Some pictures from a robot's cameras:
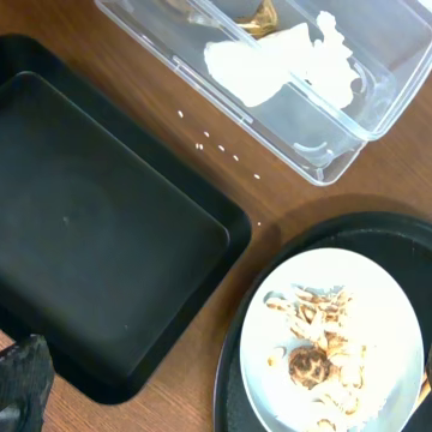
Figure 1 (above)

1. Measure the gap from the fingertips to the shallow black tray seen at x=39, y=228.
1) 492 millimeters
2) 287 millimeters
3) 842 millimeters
2)
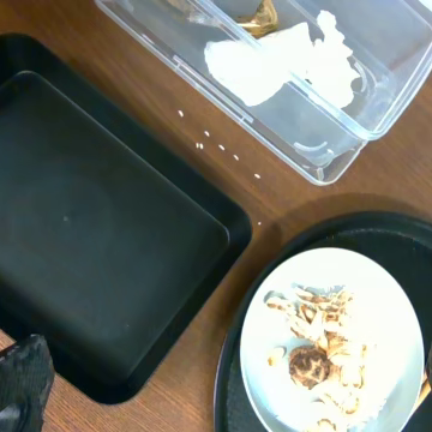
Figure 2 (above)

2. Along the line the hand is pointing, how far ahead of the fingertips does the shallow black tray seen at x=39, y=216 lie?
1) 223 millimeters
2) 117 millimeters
1)
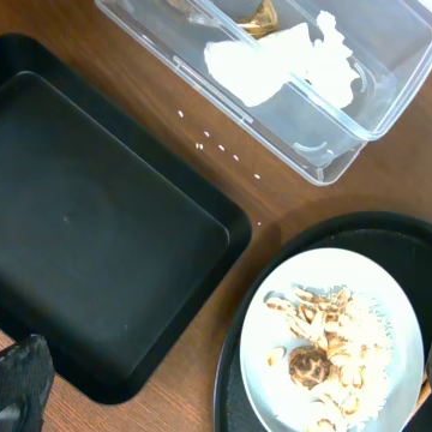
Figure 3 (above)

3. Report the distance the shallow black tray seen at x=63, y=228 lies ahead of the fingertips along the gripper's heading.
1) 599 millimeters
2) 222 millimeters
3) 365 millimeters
2)
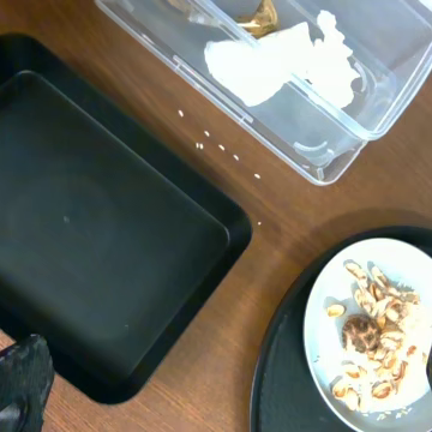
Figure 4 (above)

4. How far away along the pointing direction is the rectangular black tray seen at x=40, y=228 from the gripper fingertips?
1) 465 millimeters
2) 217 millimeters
2)
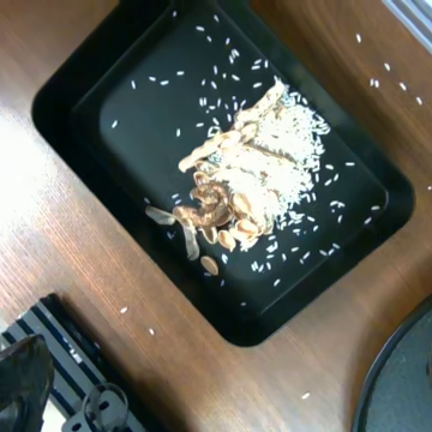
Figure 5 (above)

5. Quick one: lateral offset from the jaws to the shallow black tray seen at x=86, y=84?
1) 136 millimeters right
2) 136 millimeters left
2)
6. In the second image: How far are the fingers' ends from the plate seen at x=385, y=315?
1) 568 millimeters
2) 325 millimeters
2)
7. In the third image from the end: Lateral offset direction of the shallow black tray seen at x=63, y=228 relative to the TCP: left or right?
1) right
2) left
2)
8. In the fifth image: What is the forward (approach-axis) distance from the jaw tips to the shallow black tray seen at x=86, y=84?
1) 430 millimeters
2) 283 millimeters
2)
